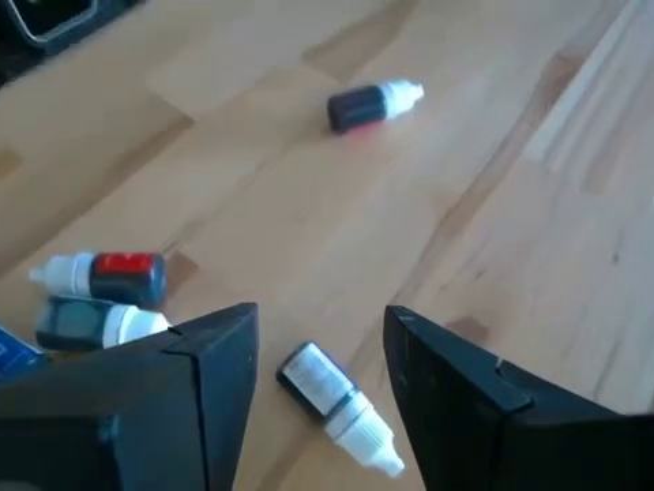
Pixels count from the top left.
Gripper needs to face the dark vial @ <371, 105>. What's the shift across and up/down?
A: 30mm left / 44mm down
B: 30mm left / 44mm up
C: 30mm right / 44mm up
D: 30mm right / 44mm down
C: 30mm right / 44mm up
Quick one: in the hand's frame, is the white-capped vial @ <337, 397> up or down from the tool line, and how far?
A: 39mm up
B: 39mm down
B: 39mm down
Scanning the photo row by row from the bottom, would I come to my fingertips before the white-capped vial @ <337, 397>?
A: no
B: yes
A: no
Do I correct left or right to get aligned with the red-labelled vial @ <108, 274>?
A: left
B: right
A: left
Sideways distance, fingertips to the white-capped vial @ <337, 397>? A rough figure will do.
6mm right
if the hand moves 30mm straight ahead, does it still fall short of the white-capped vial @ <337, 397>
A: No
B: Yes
A: No
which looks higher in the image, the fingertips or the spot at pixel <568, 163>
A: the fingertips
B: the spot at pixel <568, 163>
B: the spot at pixel <568, 163>
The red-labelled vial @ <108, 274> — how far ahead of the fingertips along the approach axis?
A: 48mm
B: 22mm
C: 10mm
A: 48mm
